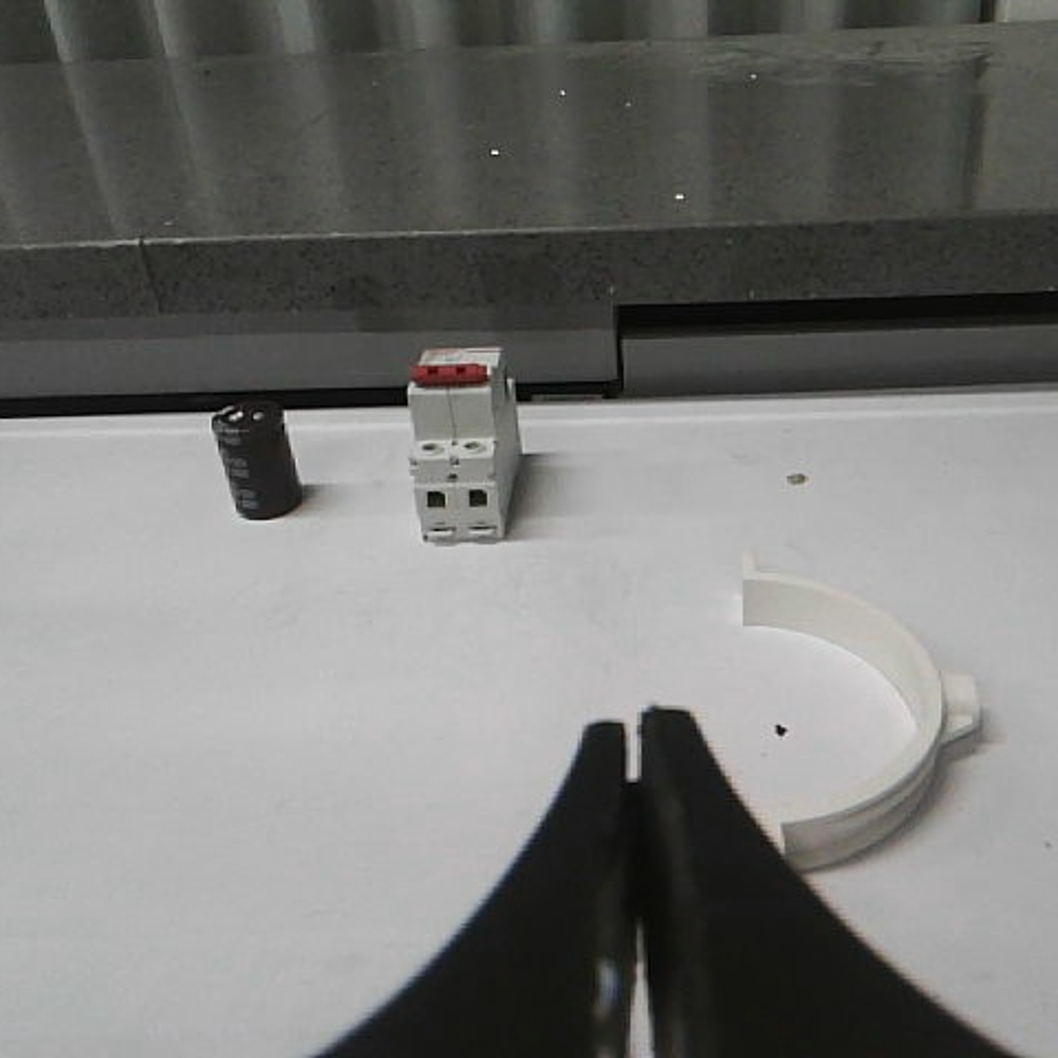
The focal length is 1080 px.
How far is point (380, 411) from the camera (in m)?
0.583
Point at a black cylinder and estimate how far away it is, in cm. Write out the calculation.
Pixel: (252, 439)
Edge pixels: (242, 402), (275, 516)
Span in the image = sqrt((275 - 242)^2 + (516 - 402)^2) = 119 px
Physical span: about 5.3 cm
Depth = focal length * physical span / span in the image = 1080 * 5.3 / 119 = 48.1 cm
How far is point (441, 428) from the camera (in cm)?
45.8
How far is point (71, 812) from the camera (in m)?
0.347
